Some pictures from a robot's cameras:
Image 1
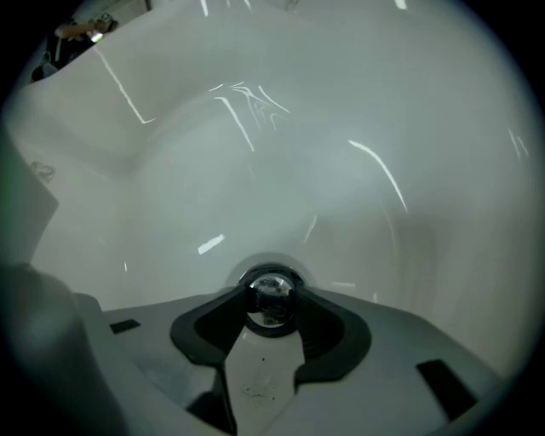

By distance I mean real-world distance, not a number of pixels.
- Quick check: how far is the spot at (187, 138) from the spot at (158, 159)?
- 74 mm
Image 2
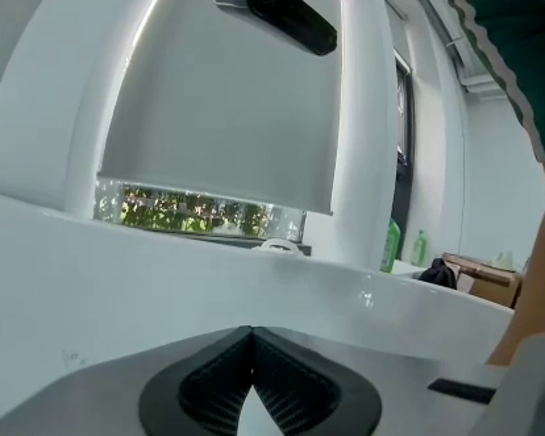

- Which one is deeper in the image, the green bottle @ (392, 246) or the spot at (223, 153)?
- The green bottle @ (392, 246)
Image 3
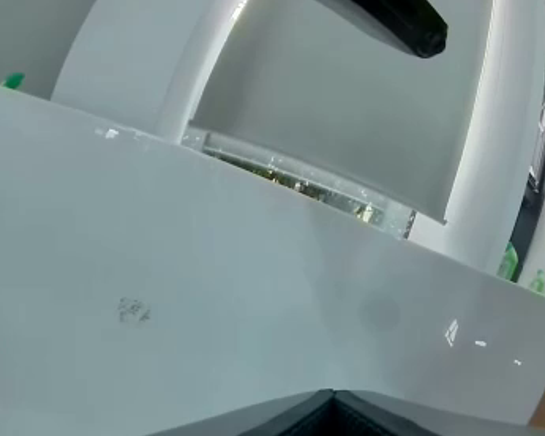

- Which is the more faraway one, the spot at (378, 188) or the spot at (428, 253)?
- The spot at (378, 188)
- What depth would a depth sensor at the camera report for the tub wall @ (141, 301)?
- 265 mm
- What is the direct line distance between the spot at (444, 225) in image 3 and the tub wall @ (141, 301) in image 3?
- 773 mm
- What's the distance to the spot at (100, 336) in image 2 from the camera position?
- 178 mm
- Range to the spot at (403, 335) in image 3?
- 255 mm
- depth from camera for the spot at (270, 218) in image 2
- 904 mm
